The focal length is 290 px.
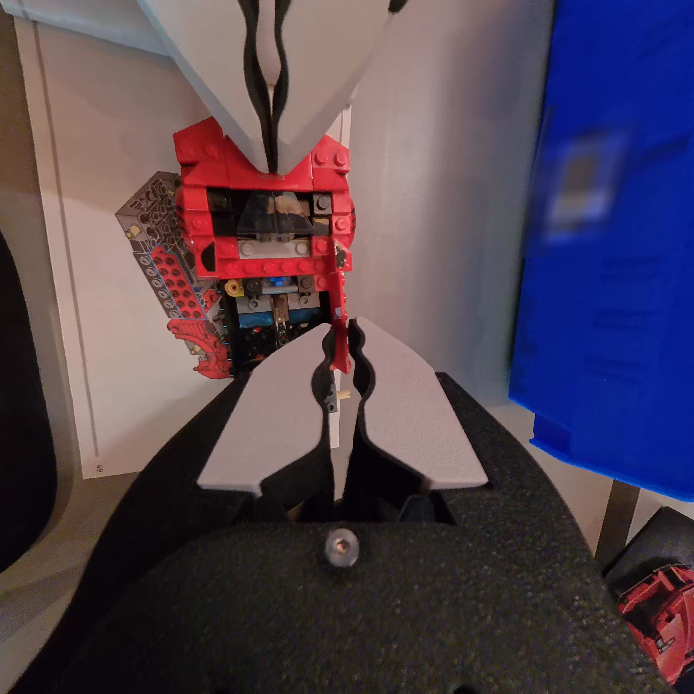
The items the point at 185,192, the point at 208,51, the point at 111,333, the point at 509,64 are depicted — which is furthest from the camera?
the point at 509,64

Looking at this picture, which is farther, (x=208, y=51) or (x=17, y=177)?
(x=17, y=177)

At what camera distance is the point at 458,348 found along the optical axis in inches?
7.76

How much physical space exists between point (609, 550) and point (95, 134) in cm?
52.0

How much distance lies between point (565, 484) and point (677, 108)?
0.271 meters

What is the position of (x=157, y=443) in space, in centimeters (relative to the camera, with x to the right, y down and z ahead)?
(-9.7, 4.9, 14.9)

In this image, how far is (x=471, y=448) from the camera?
7.1 centimetres

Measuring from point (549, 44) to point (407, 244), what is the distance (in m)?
0.146

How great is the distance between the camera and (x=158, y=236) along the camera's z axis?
0.131 meters

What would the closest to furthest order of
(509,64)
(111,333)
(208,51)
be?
1. (208,51)
2. (111,333)
3. (509,64)

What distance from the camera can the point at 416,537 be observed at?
51 mm

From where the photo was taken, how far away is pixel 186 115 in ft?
0.411

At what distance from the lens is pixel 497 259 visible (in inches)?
7.57

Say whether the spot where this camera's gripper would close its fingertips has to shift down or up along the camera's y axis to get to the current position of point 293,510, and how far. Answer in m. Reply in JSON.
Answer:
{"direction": "down", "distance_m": 0.111}

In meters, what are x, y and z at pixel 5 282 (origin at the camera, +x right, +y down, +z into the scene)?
(-0.136, -0.025, 0.116)

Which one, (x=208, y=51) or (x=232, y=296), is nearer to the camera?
(x=208, y=51)

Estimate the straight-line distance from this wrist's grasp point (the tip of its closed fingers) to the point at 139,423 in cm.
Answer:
11.2

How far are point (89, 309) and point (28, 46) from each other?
97 millimetres

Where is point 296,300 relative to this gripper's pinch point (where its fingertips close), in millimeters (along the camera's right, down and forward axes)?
(-24, -14, 3)

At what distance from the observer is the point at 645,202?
0.415 feet

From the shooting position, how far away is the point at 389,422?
0.078 m

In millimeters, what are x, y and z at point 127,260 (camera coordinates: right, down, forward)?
(-97, -38, 129)

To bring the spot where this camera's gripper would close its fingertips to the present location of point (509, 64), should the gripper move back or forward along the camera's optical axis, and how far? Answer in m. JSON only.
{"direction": "forward", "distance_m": 0.024}

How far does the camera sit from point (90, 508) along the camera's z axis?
0.478ft

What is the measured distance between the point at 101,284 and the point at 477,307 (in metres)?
0.206

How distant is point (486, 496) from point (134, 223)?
0.163 meters
